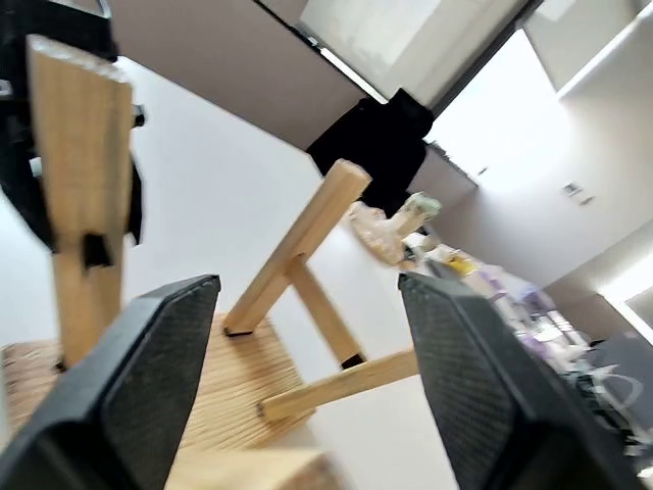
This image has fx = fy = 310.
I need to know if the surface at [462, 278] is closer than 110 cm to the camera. Yes.
